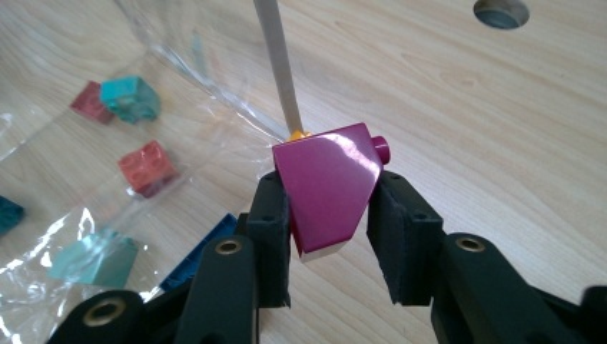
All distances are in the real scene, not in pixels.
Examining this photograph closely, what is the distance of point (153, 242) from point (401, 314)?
17.6 centimetres

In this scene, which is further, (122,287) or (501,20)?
(501,20)

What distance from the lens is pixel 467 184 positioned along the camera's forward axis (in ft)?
0.734

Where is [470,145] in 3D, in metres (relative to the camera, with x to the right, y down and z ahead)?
(0.128, -0.020, 0.237)

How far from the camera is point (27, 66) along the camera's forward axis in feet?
1.043

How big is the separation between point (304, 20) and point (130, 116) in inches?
7.39

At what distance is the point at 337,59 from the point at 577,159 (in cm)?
20.3

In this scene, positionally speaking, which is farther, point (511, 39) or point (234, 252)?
point (511, 39)

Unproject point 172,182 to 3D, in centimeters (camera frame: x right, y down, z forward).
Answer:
(-10.2, 0.8, 24.4)

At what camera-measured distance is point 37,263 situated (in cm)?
22.4

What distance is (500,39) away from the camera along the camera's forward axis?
28.0 cm

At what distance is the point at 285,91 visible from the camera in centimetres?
18.7

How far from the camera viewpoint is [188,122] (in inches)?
10.54

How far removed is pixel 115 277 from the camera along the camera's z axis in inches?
7.98

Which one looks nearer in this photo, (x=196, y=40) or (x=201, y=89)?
(x=201, y=89)

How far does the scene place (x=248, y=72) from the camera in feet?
0.944

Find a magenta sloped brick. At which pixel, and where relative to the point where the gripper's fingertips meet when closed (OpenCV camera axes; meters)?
(329,188), offset (-0.001, -0.002, -0.020)

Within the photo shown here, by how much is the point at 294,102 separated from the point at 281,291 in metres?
0.144
